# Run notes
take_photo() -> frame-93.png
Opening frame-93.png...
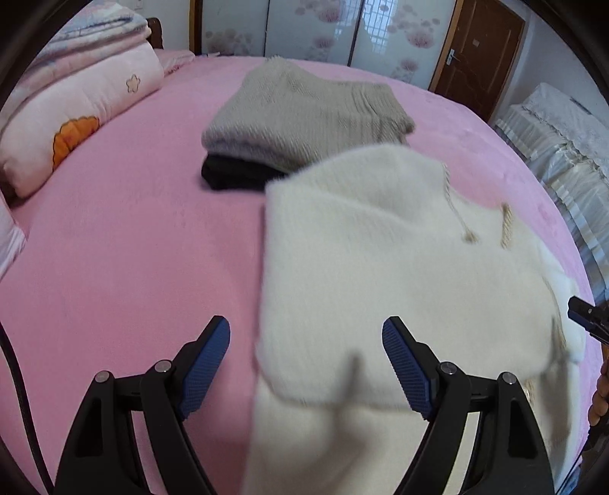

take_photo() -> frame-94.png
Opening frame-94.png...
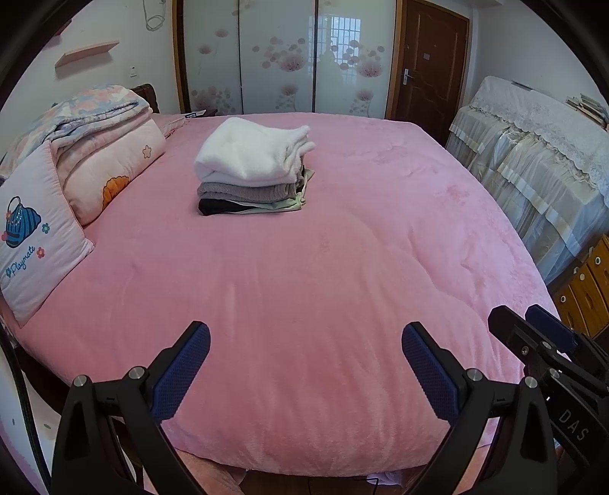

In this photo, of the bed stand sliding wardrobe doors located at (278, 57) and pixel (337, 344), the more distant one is the bed stand sliding wardrobe doors located at (278, 57).
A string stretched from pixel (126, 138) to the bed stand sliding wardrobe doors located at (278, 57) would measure 167.1 centimetres.
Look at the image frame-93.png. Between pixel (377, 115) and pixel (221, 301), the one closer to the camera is pixel (221, 301).
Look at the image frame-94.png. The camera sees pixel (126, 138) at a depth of 66.3 centimetres.
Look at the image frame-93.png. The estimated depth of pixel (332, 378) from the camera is 13.2 centimetres.
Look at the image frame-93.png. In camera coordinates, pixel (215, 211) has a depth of 22.1 centimetres.
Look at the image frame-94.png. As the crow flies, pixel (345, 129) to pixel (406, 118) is 190.7 centimetres.
